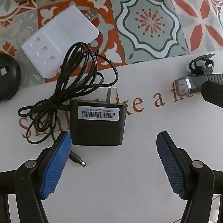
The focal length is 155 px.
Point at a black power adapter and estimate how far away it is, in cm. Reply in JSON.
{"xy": [97, 125], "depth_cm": 13.6}
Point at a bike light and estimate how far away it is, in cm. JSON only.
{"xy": [198, 79], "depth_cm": 15.5}
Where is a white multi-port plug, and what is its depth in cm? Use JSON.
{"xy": [60, 42], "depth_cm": 14.4}
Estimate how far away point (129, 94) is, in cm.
17.1
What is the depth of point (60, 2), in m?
0.16
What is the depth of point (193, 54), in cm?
18.5
